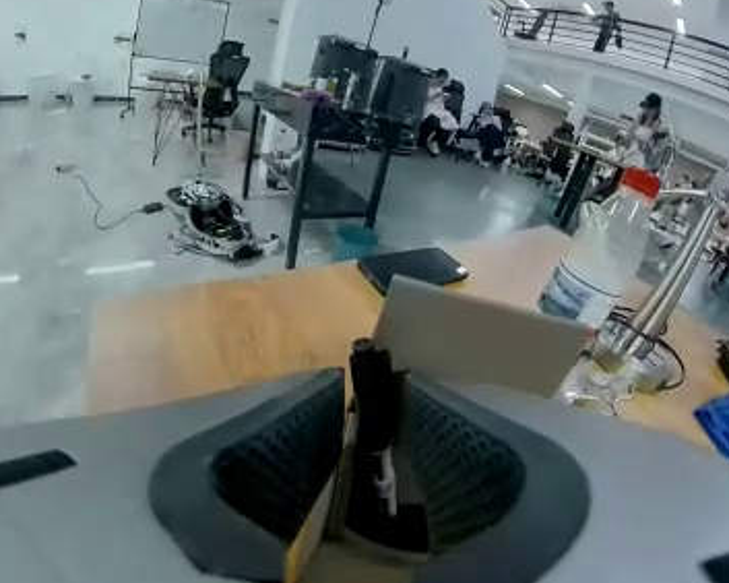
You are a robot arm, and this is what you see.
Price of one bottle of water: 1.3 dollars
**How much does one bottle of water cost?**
One bottle of water costs 1.3 dollars.

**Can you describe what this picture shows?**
A gripper is in front of a wooden table with a bottle, a flat dark object and a metal stand on it, in a large bright workspace with people, chairs and equipment in the background.

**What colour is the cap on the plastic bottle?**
Red

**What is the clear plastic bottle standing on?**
The bottle is standing on the wooden table.

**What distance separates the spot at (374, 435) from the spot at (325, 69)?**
About 10.0 ft.

